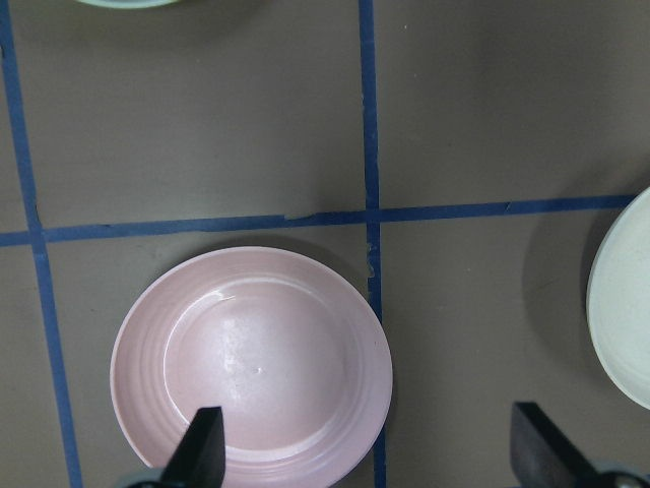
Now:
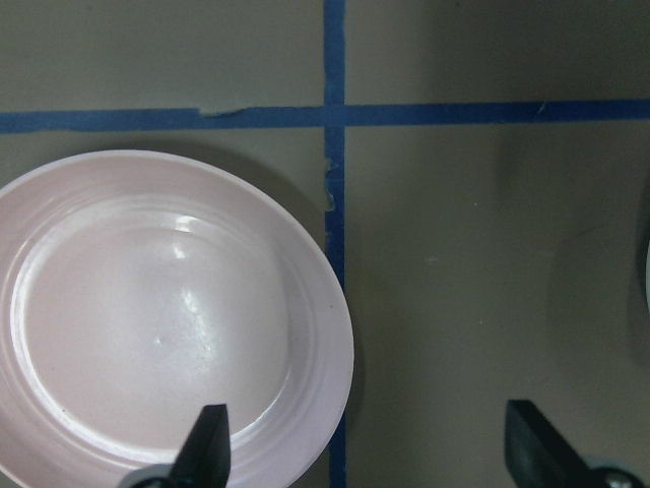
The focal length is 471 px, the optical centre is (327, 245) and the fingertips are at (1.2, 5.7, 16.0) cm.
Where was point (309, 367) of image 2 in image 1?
[359, 387]
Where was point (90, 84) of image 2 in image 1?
[214, 202]
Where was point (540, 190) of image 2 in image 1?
[512, 259]
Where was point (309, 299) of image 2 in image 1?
[358, 338]
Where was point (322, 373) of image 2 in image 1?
[369, 391]
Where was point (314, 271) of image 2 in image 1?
[362, 319]
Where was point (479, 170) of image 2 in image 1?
[470, 247]
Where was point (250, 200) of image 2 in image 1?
[319, 273]
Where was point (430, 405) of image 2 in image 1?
[444, 414]
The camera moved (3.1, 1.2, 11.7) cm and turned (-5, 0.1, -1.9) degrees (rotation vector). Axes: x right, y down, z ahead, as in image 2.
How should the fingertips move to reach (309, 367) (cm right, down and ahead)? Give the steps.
Match in image 1: (359, 387)
Lens distortion: small
Corrected for the turn = (359, 387) rotated by (5, -0.1, 1.9) degrees = (354, 344)
Disparity in x = 354 - 309 = 45 px
Pixels from centre = 354 - 327 = 27 px
Depth = (focal length * move right - pixels from centre * move ahead) / disparity = (471 * 3.1 - 27 * 11.7) / 45 = (1460.1 - 315.9) / 45 = 1144.2 / 45 = 25.4 cm
Right of the camera = (x - centre x) * depth / focal length = (309 - 327) * 25.4 / 471 = -1.0 cm
Down from the camera = (y - centre y) * depth / focal length = (367 - 245) * 25.4 / 471 = 6.6 cm
Offset = (right, down, depth) - fingertips = (-1.0, 6.6, 25.4) - (1.2, 5.7, 16.0) = (-2.2, 0.9, 9.4) cm
Between the fingers? no
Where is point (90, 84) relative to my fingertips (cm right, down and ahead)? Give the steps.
Match in image 1: (214, 202)
Lens distortion: small
Corrected for the turn = (214, 202) rotated by (5, -0.1, 1.9) degrees = (214, 156)
Disparity in x = 214 - 90 = 124 px
Pixels from centre = 214 - 327 = -113 px
Depth = (focal length * move right - pixels from centre * move ahead) / disparity = (471 * 3.1 - (-113) * 11.7) / 124 = (1460.1 - (-1322.1)) / 124 = 2782.2 / 124 = 22.4 cm
Right of the camera = (x - centre x) * depth / focal length = (90 - 327) * 22.4 / 471 = -11.3 cm
Down from the camera = (y - centre y) * depth / focal length = (84 - 245) * 22.4 / 471 = -7.7 cm
Offset = (right, down, depth) - fingertips = (-11.3, -7.7, 22.4) - (1.2, 5.7, 16.0) = (-12.5, -13.4, 6.4) cm
Between the fingers? no
